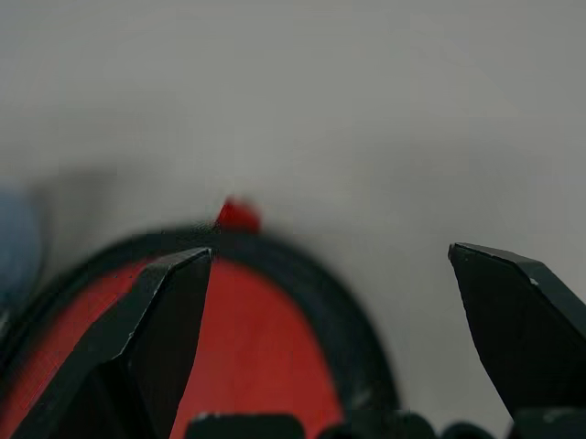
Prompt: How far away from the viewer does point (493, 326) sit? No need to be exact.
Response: 8 cm.

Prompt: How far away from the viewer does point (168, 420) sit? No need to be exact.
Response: 7 cm.

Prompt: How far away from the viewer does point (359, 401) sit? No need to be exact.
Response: 16 cm.

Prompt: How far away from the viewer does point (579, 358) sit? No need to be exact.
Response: 6 cm.

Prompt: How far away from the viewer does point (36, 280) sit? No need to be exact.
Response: 21 cm.

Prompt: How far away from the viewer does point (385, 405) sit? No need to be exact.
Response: 16 cm.

